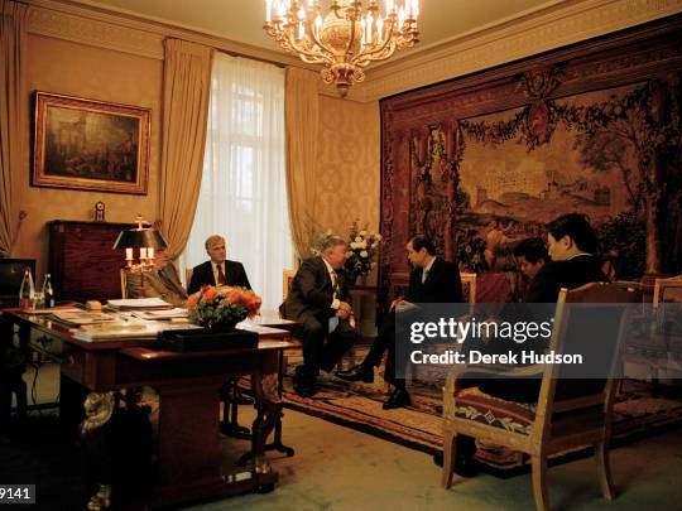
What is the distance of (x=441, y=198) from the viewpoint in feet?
28.5

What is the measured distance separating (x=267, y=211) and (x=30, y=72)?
340 centimetres

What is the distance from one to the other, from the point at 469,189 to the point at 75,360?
6.18 metres

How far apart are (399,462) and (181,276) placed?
5.13 meters

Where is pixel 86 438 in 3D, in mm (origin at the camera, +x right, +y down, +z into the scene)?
(-1183, 851, 2890)

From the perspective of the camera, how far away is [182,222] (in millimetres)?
8000

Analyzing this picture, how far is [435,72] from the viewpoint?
28.8 feet

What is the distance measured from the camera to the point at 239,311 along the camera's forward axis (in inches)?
123

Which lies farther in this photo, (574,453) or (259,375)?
(574,453)

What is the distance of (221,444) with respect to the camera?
4.15 metres

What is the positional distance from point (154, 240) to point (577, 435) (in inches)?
133

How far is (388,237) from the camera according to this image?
9481mm

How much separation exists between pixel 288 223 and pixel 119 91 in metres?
2.88

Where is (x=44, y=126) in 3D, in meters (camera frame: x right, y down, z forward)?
(-3.39, -1.47, 7.10)

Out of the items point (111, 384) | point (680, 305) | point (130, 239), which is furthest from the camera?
point (680, 305)

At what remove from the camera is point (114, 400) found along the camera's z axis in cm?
295

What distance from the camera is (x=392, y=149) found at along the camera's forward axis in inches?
373

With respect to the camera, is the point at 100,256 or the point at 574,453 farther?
the point at 100,256

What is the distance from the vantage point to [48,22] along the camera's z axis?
281 inches

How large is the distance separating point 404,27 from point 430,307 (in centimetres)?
245

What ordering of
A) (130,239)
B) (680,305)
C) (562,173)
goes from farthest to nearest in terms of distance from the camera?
(562,173) → (680,305) → (130,239)

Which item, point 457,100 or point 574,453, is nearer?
point 574,453

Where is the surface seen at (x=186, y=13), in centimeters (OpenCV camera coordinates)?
(-187, -292, 752)
